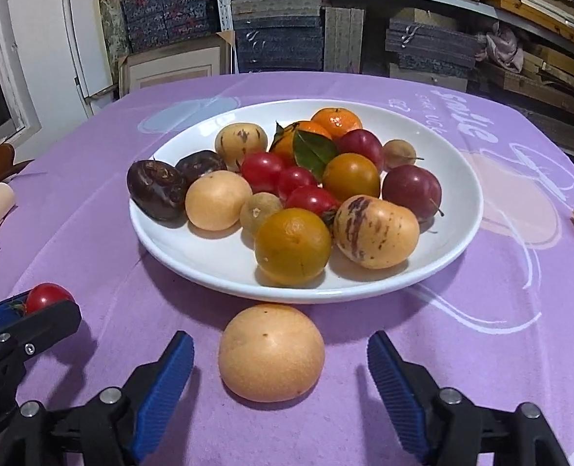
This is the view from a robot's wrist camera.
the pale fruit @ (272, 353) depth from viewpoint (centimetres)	11.1
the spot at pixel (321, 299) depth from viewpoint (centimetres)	12.1
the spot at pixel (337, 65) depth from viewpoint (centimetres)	118.6
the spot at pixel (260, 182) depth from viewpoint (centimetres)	20.5
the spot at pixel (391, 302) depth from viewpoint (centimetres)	15.9
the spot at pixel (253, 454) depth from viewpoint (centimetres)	10.3
